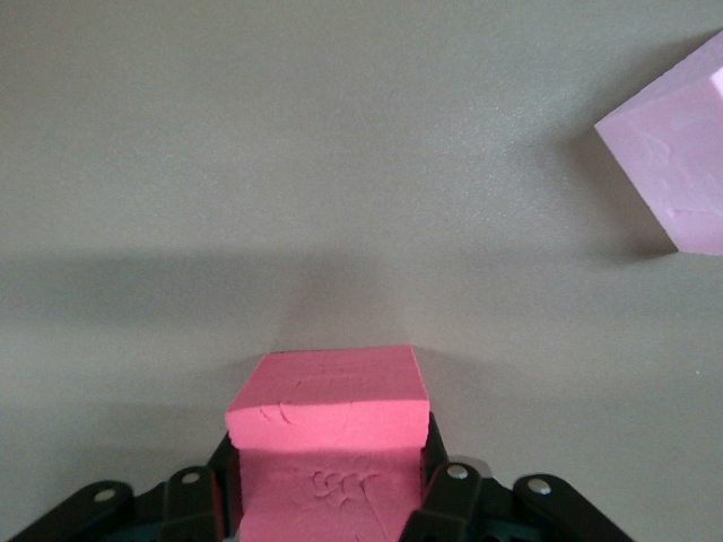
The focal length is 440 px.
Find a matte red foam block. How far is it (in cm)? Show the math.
Location: (328, 424)
Endpoints: (240, 452), (424, 442)
Apparent size = sqrt((424 - 240)**2 + (452 - 442)**2) = 184 px
Actual size ~ 5.5 cm
Distance = focal length * actual size / apparent size = 440 * 5.5 / 184 = 13.2 cm
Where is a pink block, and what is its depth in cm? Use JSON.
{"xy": [663, 136], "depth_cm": 13.7}
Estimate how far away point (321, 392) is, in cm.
13.6
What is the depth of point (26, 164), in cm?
18.0
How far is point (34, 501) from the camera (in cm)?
19.9
